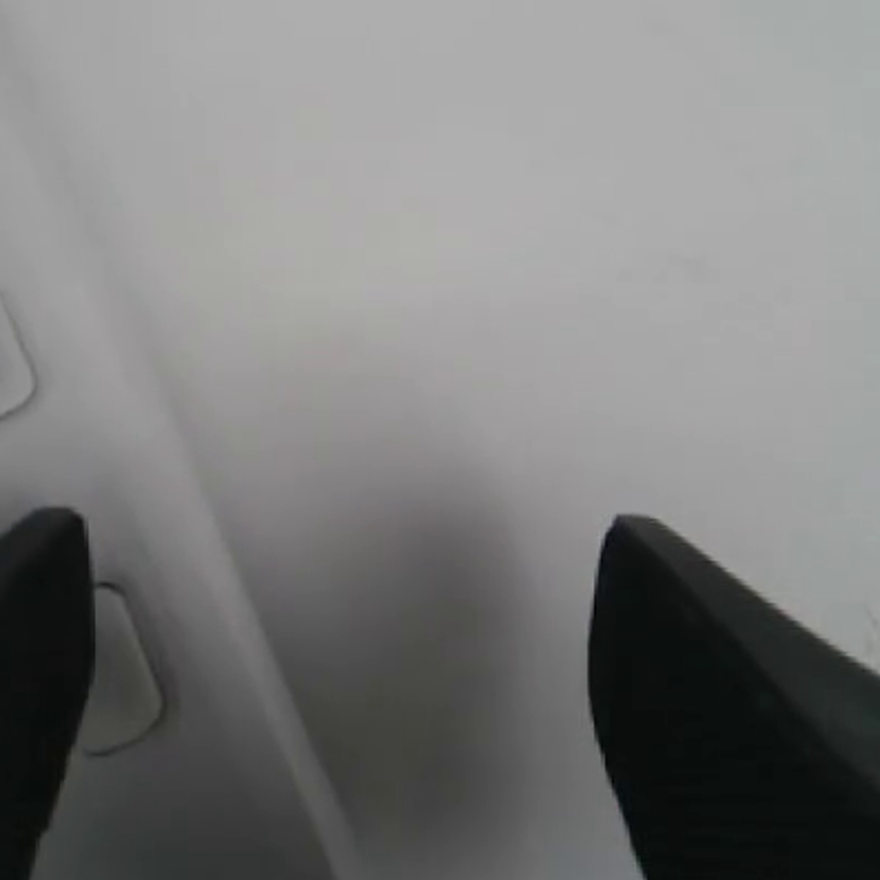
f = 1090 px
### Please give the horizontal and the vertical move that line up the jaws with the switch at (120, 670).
Move 2.6 cm left and 0.7 cm down to align with the switch at (120, 670).

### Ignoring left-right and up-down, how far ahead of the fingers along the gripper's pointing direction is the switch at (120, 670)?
Approximately 0.7 cm.

